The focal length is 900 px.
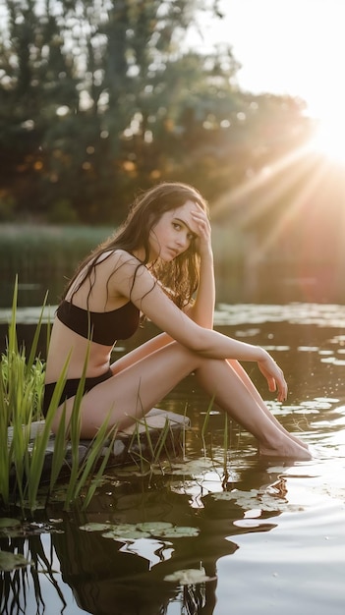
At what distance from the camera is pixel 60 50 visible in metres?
31.1

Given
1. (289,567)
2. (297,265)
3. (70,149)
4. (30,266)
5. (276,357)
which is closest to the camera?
(289,567)

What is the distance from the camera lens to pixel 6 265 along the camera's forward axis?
1983cm

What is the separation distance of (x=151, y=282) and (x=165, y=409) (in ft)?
5.97

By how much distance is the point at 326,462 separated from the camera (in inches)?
151

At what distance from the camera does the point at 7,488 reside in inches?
120

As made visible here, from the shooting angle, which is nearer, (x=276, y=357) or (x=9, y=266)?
(x=276, y=357)

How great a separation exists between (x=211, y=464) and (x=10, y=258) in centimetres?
1658

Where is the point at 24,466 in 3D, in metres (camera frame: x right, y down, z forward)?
(-0.53, 0.57, 3.22)

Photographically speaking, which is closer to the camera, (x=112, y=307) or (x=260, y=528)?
(x=260, y=528)

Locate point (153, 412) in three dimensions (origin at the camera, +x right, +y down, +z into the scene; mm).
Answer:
(-88, 495, 4234)

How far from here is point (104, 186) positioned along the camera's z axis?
99.8 ft

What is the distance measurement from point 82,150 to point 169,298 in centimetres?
2680

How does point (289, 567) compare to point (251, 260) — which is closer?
point (289, 567)

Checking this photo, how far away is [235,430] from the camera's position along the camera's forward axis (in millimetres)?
4641

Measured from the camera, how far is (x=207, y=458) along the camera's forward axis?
3959 mm

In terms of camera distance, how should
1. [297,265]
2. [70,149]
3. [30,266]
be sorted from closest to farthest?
[30,266], [297,265], [70,149]

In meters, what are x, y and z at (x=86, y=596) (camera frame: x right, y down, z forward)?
(-0.23, 0.78, 2.41)

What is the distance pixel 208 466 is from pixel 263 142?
92.6ft

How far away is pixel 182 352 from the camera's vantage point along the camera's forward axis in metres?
3.69

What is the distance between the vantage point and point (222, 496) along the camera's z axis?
3324 mm

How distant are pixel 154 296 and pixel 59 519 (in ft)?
3.20

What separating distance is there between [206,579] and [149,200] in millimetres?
1690
